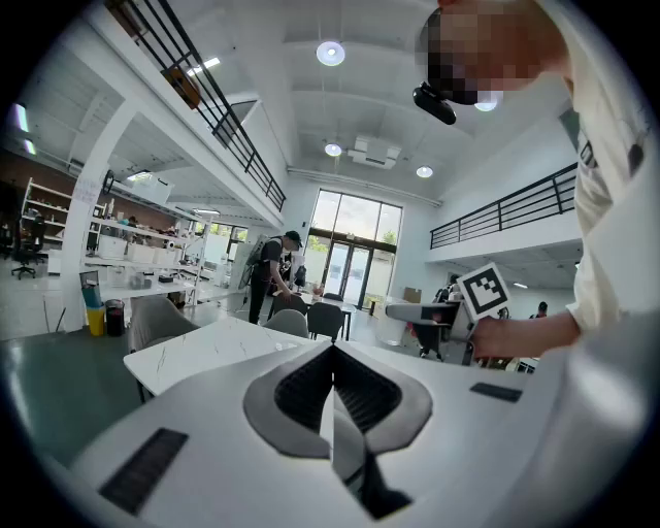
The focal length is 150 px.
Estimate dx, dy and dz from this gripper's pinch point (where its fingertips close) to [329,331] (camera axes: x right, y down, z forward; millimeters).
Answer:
(-21, 772, 1711)

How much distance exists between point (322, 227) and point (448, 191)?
200.15 inches

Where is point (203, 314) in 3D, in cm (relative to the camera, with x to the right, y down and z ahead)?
(-232.1, 90.9, 231.5)

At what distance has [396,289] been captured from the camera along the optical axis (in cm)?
554.1

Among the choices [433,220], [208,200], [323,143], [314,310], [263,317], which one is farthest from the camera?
[433,220]

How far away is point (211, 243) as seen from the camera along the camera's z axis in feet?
20.11

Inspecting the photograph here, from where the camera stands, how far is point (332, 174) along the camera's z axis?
212.71 inches

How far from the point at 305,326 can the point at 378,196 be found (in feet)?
19.55

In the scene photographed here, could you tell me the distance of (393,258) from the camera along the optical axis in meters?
5.79

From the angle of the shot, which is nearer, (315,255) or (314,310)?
(314,310)

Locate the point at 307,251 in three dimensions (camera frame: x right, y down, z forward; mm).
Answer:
(-873, -513, 5908)

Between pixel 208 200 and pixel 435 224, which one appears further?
pixel 435 224

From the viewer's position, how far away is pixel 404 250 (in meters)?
5.61

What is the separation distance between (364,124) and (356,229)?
3643 mm

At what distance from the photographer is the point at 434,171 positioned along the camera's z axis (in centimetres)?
471.2

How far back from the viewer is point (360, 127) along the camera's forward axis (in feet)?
12.85

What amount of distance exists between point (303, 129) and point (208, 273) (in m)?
6.87

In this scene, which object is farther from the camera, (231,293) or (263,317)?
(231,293)

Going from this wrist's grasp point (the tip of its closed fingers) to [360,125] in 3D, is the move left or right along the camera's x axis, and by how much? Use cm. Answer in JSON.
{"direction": "right", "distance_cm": 92.0}

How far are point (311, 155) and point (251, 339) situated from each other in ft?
22.60

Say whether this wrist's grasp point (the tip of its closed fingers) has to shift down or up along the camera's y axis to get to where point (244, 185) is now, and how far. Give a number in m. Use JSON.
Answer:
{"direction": "up", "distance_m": 1.842}

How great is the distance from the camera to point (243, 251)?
5.38 meters

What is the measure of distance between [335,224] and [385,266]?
2519 millimetres

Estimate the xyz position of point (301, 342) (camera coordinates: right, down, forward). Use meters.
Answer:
(-0.168, 0.456, 0.839)

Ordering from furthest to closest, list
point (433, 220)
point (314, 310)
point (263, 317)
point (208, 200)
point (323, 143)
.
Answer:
point (433, 220) → point (323, 143) → point (208, 200) → point (263, 317) → point (314, 310)

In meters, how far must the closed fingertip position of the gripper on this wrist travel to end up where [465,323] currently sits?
0.20

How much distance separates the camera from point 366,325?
4.14 metres
